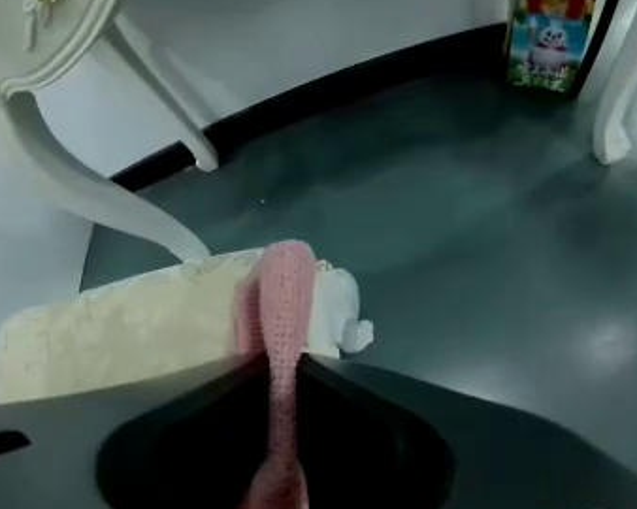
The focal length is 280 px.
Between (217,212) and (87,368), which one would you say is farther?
(217,212)

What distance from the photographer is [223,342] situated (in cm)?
13.3

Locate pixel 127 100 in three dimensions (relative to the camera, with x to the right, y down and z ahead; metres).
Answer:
(-0.502, -0.397, 0.586)

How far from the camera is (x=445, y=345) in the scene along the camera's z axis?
1.516ft

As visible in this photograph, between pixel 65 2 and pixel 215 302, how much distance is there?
25.1 centimetres

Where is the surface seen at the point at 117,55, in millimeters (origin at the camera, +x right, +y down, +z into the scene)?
(-398, -390, 404)

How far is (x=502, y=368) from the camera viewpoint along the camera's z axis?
421 mm

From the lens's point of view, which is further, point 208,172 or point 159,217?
point 208,172

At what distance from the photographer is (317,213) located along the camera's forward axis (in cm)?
63.0

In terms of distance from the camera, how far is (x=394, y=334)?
49.4 centimetres

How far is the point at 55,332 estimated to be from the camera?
0.507 feet

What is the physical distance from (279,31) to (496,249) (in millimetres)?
649

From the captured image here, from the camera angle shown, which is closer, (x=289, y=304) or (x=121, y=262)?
(x=289, y=304)

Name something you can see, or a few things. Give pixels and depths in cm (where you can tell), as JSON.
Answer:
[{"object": "red printed bag", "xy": [555, 23]}, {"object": "cloth", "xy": [283, 311], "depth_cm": 10.4}]

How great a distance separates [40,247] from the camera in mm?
671

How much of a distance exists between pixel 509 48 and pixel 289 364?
802 millimetres

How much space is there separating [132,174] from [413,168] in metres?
0.856

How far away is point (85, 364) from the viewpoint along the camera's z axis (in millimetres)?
135
